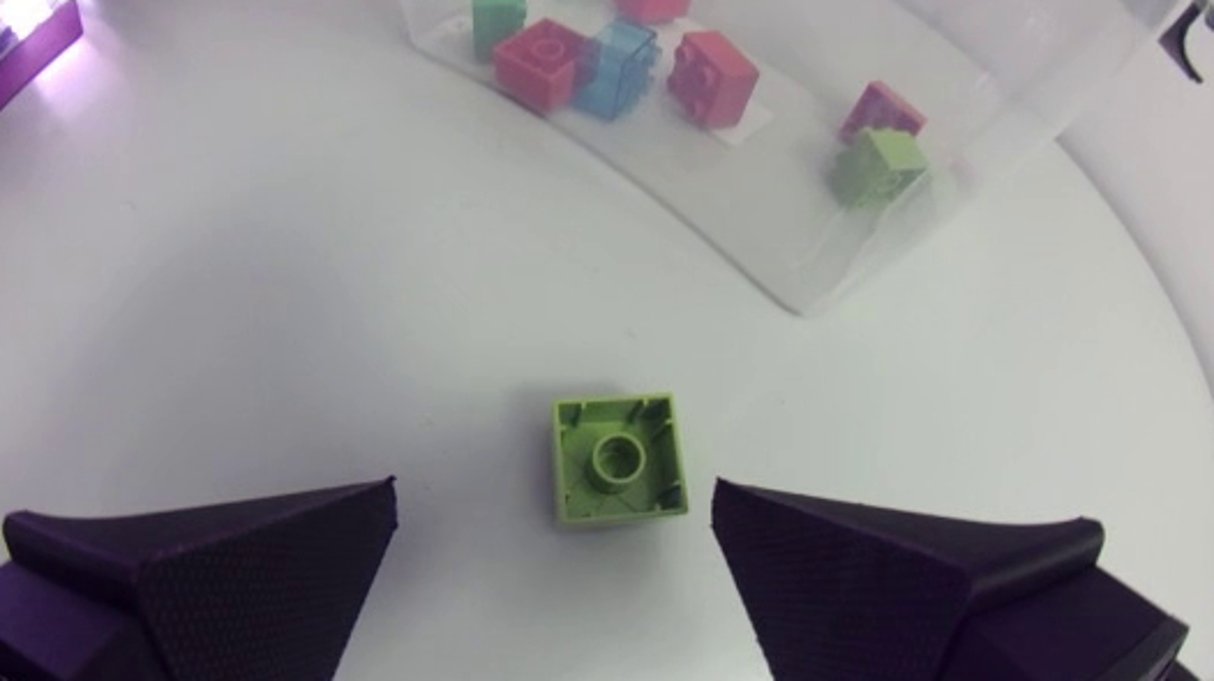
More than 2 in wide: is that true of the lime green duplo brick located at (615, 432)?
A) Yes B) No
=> B
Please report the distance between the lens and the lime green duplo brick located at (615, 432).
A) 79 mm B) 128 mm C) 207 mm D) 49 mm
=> B
